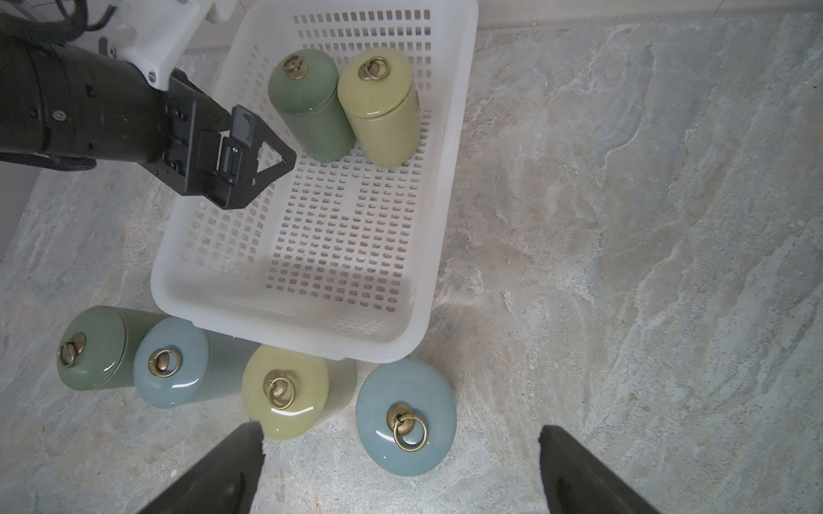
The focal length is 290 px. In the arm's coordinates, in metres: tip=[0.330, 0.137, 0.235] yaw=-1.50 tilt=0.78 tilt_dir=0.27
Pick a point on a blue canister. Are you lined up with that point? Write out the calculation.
Blue canister: at (407, 413)
Spot straight below the gripper: (433, 395)
Error right in the image ≈ -0.019 m
Error up in the image ≈ -0.011 m
Image right, in the arm's axes = (cos(yaw), sin(yaw)) = (cos(-1.50), sin(-1.50)) = (0.071, -0.997)
Image up, in the arm's axes = (-sin(yaw), cos(yaw)) = (0.997, 0.071)
Move = error right × image right + error up × image up = -0.019 × (0.071, -0.997) + (-0.011) × (0.997, 0.071) = (-0.012, 0.018) m
Goal = tip + move = (0.330, 0.137) + (-0.012, 0.018) = (0.318, 0.155) m
Length of the move = √((-0.012)² + 0.018²) = 0.022 m
Lined up (within 0.02 m)? 0.022 ≥ 0.02, so no
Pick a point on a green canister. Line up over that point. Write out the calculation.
Green canister: at (304, 76)
Spot straight below the gripper: (433, 395)
Error right in the image ≈ -0.128 m
Error up in the image ≈ 0.294 m
Image right, in the arm's axes = (cos(yaw), sin(yaw)) = (cos(-1.50), sin(-1.50)) = (0.071, -0.997)
Image up, in the arm's axes = (-sin(yaw), cos(yaw)) = (0.997, 0.071)
Move = error right × image right + error up × image up = -0.128 × (0.071, -0.997) + 0.294 × (0.997, 0.071) = (0.284, 0.148) m
Goal = tip + move = (0.330, 0.137) + (0.284, 0.148) = (0.614, 0.285) m
Length of the move = √(0.284² + 0.148²) = 0.320 m
Already lined up (within 0.02 m)? 0.320 ≥ 0.02, so no
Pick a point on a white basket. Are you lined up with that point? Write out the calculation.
White basket: at (307, 272)
Spot straight below the gripper: (433, 395)
Error right in the image ≈ -0.163 m
Error up in the image ≈ 0.124 m
Image right, in the arm's axes = (cos(yaw), sin(yaw)) = (cos(-1.50), sin(-1.50)) = (0.071, -0.997)
Image up, in the arm's axes = (-sin(yaw), cos(yaw)) = (0.997, 0.071)
Move = error right × image right + error up × image up = -0.163 × (0.071, -0.997) + 0.124 × (0.997, 0.071) = (0.112, 0.171) m
Goal = tip + move = (0.330, 0.137) + (0.112, 0.171) = (0.442, 0.308) m
Length of the move = √(0.112² + 0.171²) = 0.204 m
Lined up (within 0.02 m)? 0.204 ≥ 0.02, so no
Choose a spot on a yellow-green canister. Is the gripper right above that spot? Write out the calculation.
Yellow-green canister: at (375, 88)
Spot straight below the gripper: (433, 395)
Error right in the image ≈ -0.049 m
Error up in the image ≈ 0.265 m
Image right, in the arm's axes = (cos(yaw), sin(yaw)) = (cos(-1.50), sin(-1.50)) = (0.071, -0.997)
Image up, in the arm's axes = (-sin(yaw), cos(yaw)) = (0.997, 0.071)
Move = error right × image right + error up × image up = -0.049 × (0.071, -0.997) + 0.265 × (0.997, 0.071) = (0.261, 0.068) m
Goal = tip + move = (0.330, 0.137) + (0.261, 0.068) = (0.591, 0.205) m
Length of the move = √(0.261² + 0.068²) = 0.270 m
Lined up (within 0.02 m)? 0.270 ≥ 0.02, so no
